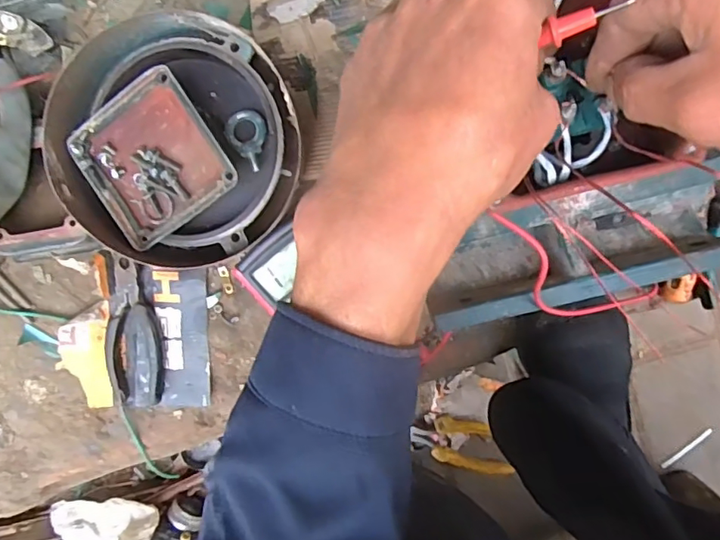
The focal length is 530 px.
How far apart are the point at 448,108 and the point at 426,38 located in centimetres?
3.2

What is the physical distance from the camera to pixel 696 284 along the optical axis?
48.8 cm

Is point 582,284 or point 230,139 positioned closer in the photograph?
point 582,284

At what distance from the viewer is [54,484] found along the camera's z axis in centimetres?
58.1

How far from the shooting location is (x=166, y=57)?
1.387 feet

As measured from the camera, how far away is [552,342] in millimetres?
483

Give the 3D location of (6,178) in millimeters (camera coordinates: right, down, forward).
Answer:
(-299, -78, 436)

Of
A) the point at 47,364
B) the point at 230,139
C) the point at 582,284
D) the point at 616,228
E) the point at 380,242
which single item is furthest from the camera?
the point at 47,364

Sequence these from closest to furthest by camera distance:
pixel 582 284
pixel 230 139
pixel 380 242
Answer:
pixel 380 242 → pixel 582 284 → pixel 230 139

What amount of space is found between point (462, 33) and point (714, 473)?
73.9cm

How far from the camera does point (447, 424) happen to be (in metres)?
0.685

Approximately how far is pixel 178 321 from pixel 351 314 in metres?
0.393

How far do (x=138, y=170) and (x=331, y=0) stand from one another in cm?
22.6

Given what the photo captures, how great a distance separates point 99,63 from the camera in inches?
16.58

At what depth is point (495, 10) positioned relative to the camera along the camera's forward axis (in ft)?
0.597

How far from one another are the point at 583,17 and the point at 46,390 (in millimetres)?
566

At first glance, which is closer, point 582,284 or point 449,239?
point 449,239

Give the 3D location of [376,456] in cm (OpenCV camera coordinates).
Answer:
(0.6, 6.5, 18.8)

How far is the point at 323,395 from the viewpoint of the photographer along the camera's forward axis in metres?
0.177

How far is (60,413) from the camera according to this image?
1.786 ft

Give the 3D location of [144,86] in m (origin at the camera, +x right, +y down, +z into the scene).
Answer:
(-0.171, -0.145, 0.411)

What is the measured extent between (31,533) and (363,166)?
0.810 meters
